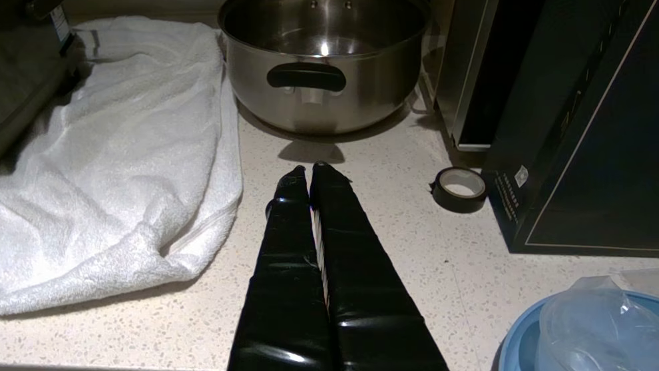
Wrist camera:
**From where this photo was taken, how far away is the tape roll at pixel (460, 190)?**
Somewhere near 447mm.

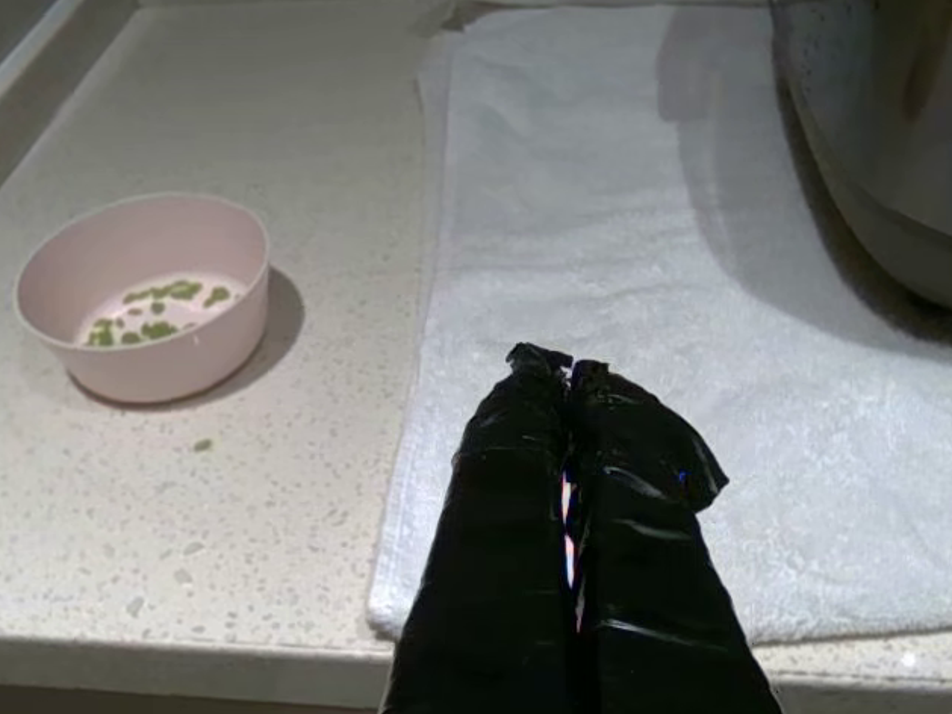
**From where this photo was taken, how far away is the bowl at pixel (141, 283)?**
Somewhere near 520mm.

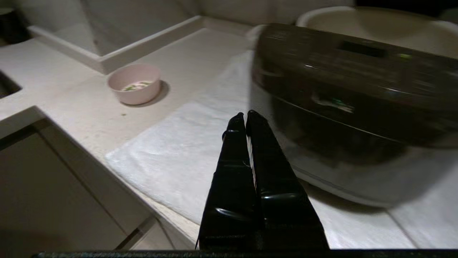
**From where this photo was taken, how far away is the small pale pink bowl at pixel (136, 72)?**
Somewhere near 594mm.

